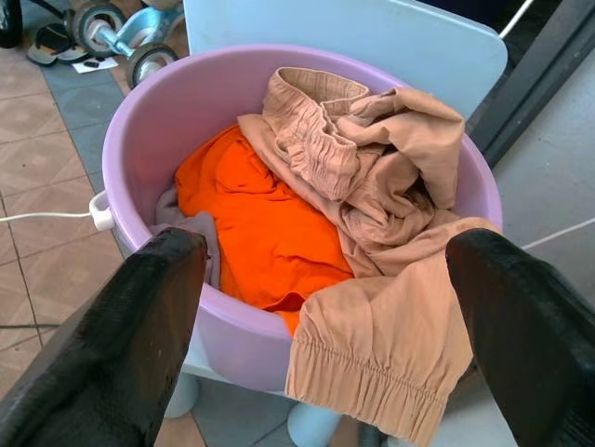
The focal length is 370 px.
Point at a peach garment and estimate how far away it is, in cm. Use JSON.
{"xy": [282, 255], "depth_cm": 31.2}
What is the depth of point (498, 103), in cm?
78.5
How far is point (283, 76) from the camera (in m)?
0.41
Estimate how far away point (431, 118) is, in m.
0.30
